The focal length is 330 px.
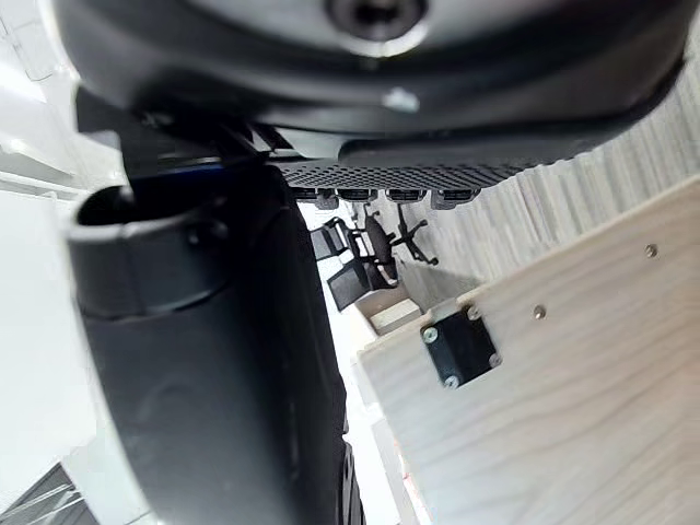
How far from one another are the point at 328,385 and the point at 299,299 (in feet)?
0.072

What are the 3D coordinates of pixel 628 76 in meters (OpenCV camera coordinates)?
(0.037, -0.026, 0.044)

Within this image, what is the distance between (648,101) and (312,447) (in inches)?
3.15

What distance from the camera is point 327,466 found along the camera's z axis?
6.2 centimetres

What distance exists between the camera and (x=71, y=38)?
0.144 feet

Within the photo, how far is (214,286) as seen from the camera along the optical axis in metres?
0.044

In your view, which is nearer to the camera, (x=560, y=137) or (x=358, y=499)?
(x=560, y=137)

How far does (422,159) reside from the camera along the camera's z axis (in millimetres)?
66

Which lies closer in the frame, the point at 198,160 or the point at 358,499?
the point at 198,160

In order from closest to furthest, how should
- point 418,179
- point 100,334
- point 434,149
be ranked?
point 100,334 < point 434,149 < point 418,179

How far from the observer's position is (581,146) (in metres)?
0.061

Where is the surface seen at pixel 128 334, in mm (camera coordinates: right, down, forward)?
(-29, 8, 42)

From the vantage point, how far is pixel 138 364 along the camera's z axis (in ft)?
0.146

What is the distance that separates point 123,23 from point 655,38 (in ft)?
0.216

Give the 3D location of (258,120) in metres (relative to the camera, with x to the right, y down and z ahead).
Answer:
(-0.016, -0.025, 0.055)

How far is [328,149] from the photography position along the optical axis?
6.3cm

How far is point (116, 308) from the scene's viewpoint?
40 mm

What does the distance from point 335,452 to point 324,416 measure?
0.011 meters

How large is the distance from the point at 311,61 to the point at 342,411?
0.243ft

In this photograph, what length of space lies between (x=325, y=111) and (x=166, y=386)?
0.048m

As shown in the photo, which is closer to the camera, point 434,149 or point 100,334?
point 100,334

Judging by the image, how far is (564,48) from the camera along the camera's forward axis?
0.040 meters

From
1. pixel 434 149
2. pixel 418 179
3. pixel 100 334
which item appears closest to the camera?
pixel 100 334
